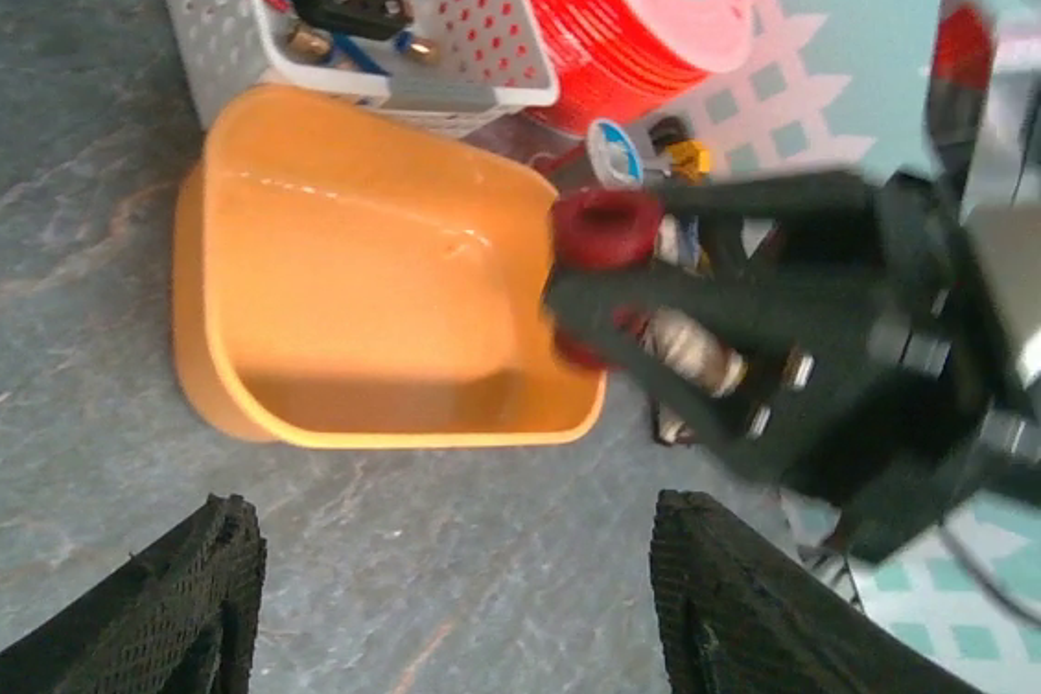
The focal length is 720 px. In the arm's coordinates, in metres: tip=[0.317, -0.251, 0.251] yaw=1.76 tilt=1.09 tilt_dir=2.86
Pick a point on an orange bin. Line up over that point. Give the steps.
Orange bin: pixel (363, 256)
Going straight down, the gripper lands at: (39, 633)
Gap right in the image ≈ 0.119 m
Gap up in the image ≈ 0.203 m
Image right, in the arm's axes = (cos(yaw), sin(yaw)) = (cos(1.76), sin(1.76)) = (-0.188, 0.982)
Image up, in the arm's axes = (-sin(yaw), cos(yaw)) = (-0.982, -0.188)
Move = gap right × image right + gap up × image up = 0.119 × (-0.188, 0.982) + 0.203 × (-0.982, -0.188) = (-0.222, 0.079) m
Goal = tip + move = (0.317, -0.251) + (-0.222, 0.079) = (0.095, -0.172) m
Length of the move = √((-0.222)² + 0.079²) = 0.236 m
Already lined up (within 0.02 m)? 0.236 ≥ 0.02, so no
